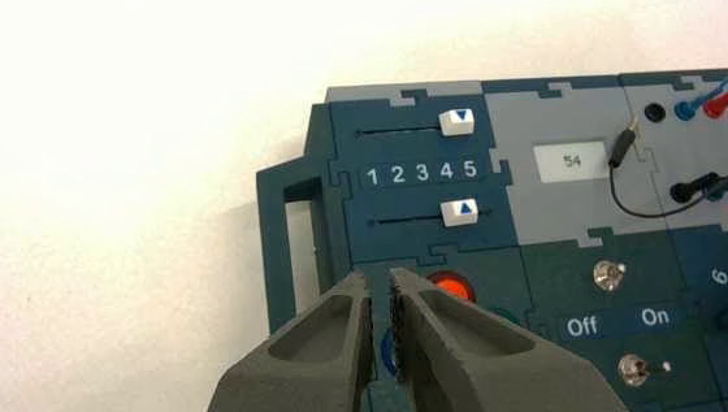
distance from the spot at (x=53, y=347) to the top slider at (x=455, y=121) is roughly 29cm
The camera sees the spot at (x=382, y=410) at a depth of 29cm.
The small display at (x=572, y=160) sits 35cm from the camera.
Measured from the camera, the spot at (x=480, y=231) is 33cm away.
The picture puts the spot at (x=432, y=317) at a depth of 10cm.
